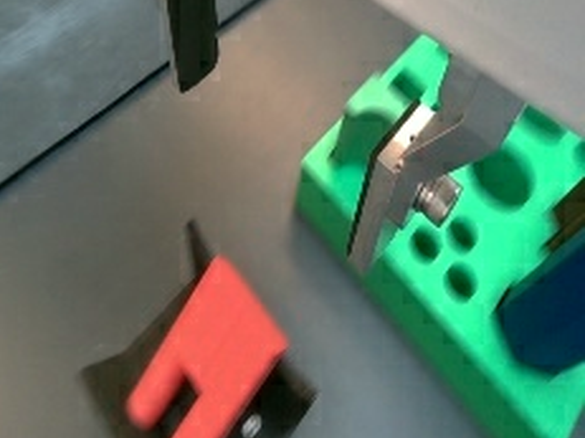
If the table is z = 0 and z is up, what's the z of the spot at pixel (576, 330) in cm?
10 cm

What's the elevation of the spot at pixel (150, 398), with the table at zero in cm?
4 cm

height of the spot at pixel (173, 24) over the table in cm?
21 cm

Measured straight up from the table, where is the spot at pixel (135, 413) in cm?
3 cm

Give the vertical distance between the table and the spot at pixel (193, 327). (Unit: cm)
7 cm

